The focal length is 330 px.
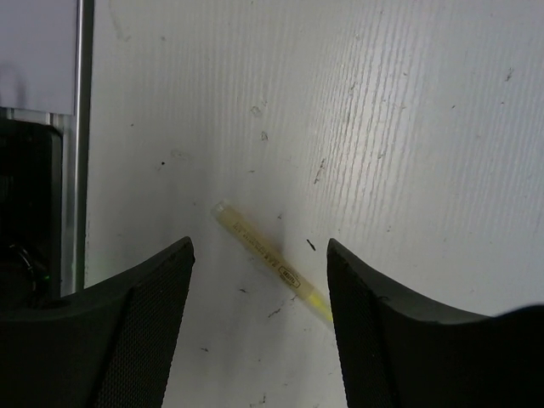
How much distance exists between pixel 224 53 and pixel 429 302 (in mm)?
174

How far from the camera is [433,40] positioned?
192 millimetres

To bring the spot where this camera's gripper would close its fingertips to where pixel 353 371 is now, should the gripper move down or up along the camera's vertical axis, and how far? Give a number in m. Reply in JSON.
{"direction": "down", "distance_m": 0.032}

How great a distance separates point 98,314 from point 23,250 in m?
0.174

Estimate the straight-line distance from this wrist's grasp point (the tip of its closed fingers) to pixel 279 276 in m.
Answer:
0.071

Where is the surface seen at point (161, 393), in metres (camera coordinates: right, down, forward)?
(-0.037, 0.062, 0.111)

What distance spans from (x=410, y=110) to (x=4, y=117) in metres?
0.246

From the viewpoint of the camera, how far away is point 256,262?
0.216 meters

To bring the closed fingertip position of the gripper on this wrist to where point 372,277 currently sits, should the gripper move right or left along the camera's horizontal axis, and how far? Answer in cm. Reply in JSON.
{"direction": "right", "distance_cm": 3.6}

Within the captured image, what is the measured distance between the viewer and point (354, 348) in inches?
3.84

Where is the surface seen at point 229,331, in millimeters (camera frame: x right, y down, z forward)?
(-29, 84, 226)

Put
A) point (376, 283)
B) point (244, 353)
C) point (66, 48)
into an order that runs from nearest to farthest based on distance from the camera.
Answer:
point (376, 283) → point (66, 48) → point (244, 353)

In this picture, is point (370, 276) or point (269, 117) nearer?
point (370, 276)

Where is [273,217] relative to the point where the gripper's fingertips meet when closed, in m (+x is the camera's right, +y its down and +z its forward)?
(0.007, -0.011, 0.062)

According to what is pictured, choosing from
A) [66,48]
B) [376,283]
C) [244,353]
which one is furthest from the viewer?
[244,353]

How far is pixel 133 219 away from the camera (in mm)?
213

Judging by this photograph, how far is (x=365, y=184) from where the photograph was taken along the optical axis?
207 mm

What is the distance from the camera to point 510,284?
0.716 ft

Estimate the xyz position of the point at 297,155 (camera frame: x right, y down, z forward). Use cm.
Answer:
(1.6, -3.3, 20.5)

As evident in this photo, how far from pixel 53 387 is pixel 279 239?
0.161 metres

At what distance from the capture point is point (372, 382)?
8.0 cm

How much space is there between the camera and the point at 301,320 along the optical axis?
22.4cm

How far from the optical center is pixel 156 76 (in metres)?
0.197

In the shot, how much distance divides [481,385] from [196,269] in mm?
191

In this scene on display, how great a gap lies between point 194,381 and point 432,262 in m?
0.182

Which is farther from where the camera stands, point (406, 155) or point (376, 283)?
point (406, 155)
